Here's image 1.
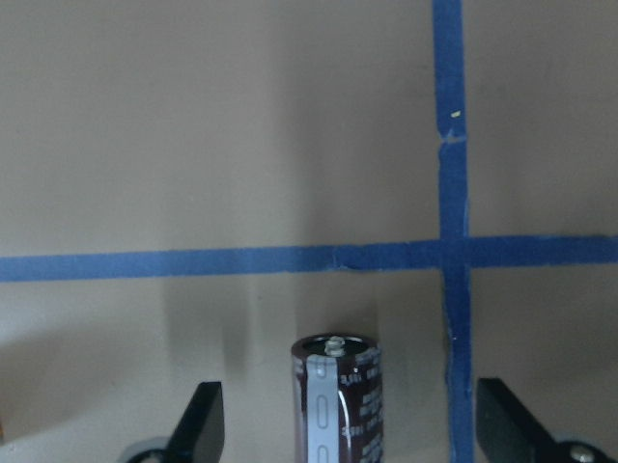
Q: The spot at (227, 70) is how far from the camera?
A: 6.4 in
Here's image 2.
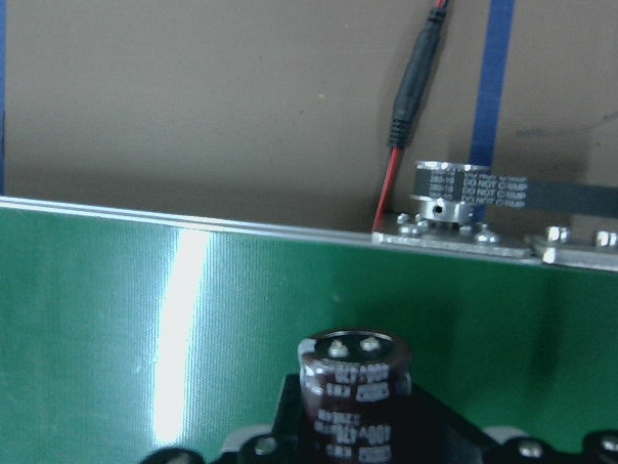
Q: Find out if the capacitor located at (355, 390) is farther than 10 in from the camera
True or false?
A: false
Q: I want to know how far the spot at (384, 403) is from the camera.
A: 4.6 in
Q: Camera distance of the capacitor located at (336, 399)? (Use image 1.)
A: 5.3 in
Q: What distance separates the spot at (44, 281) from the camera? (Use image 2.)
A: 7.0 in
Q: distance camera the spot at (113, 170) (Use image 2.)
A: 9.4 in
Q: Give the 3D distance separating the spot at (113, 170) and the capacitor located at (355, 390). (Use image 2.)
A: 7.0 in
